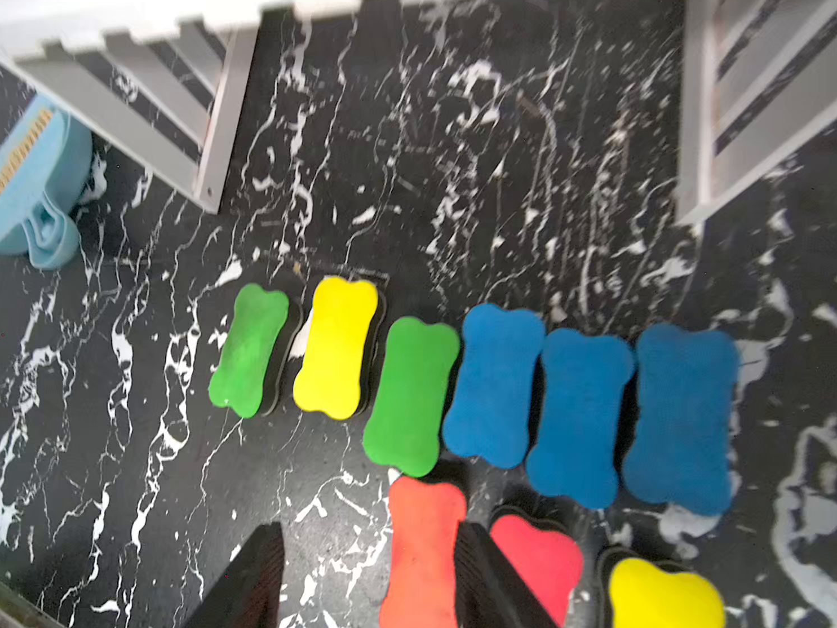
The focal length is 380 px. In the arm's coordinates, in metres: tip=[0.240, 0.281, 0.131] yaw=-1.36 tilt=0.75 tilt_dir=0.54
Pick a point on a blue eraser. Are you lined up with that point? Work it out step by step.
Blue eraser: at (587, 365)
Going straight down, the gripper lands at: (428, 486)
Gap right in the picture: about 0.075 m
Gap up in the picture: about 0.053 m
Picture right, in the arm's axes = (cos(yaw), sin(yaw)) = (cos(-1.36), sin(-1.36)) = (0.209, -0.978)
Picture up, in the arm's axes = (-sin(yaw), cos(yaw)) = (0.978, 0.209)
Move = gap right * picture right + gap up * picture up = 0.075 * (0.209, -0.978) + 0.053 * (0.978, 0.209) = (0.068, -0.062) m
Target = tip + move = (0.240, 0.281) + (0.068, -0.062) = (0.308, 0.219) m
Length of the move = sqrt(0.068^2 + (-0.062)^2) = 0.092 m
Lined up (within 0.02 m)? 0.092 >= 0.02, so no
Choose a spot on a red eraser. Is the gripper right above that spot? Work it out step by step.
Red eraser: at (418, 619)
Going straight down, the gripper lands at: (428, 486)
Gap right in the picture: about -0.007 m
Gap up in the picture: about -0.055 m
Picture right, in the arm's axes = (cos(yaw), sin(yaw)) = (cos(-1.36), sin(-1.36)) = (0.209, -0.978)
Picture up, in the arm's axes = (-sin(yaw), cos(yaw)) = (0.978, 0.209)
Move = gap right * picture right + gap up * picture up = -0.007 * (0.209, -0.978) + (-0.055) * (0.978, 0.209) = (-0.055, -0.005) m
Target = tip + move = (0.240, 0.281) + (-0.055, -0.005) = (0.185, 0.276) m
Length of the move = sqrt((-0.055)^2 + (-0.005)^2) = 0.055 m
Lined up (within 0.02 m)? 0.055 >= 0.02, so no
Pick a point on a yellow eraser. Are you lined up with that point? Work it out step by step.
Yellow eraser: at (343, 301)
Going straight down, the gripper lands at: (428, 486)
Gap right in the picture: about -0.044 m
Gap up in the picture: about 0.090 m
Picture right, in the arm's axes = (cos(yaw), sin(yaw)) = (cos(-1.36), sin(-1.36)) = (0.209, -0.978)
Picture up, in the arm's axes = (-sin(yaw), cos(yaw)) = (0.978, 0.209)
Move = gap right * picture right + gap up * picture up = -0.044 * (0.209, -0.978) + 0.090 * (0.978, 0.209) = (0.079, 0.062) m
Target = tip + move = (0.240, 0.281) + (0.079, 0.062) = (0.319, 0.343) m
Length of the move = sqrt(0.079^2 + 0.062^2) = 0.100 m
Lined up (within 0.02 m)? 0.100 >= 0.02, so no
